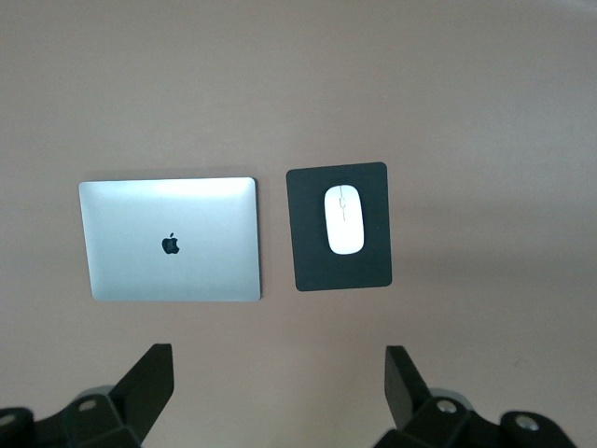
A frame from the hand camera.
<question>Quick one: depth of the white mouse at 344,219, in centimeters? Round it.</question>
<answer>about 58cm</answer>
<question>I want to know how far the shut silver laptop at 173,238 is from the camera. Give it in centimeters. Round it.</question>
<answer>about 62cm</answer>
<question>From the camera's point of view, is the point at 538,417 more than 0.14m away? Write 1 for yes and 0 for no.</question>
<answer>0</answer>
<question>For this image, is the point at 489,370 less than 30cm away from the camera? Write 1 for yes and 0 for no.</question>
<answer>0</answer>
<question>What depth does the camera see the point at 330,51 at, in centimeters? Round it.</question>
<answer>about 56cm</answer>
